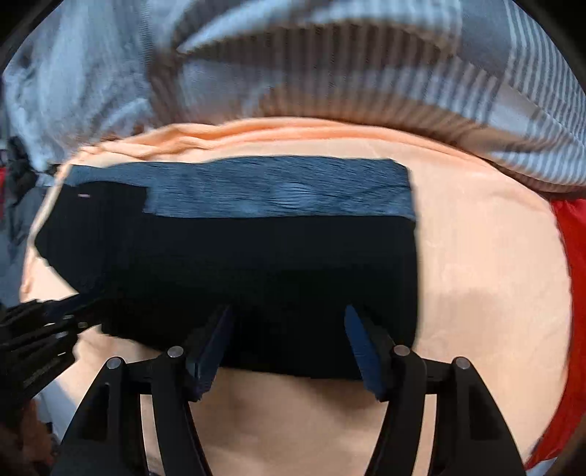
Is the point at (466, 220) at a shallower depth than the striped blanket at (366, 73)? No.
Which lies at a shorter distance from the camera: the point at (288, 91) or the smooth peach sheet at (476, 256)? The smooth peach sheet at (476, 256) is nearer.
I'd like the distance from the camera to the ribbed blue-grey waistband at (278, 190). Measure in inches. The camera is 7.1 in from the ribbed blue-grey waistband at (278, 190).
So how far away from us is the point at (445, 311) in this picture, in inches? 6.1 in or so.
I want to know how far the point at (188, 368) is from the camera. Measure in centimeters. Around 6.9 cm.
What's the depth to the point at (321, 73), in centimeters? The camera is 15.9 cm from the point at (321, 73).
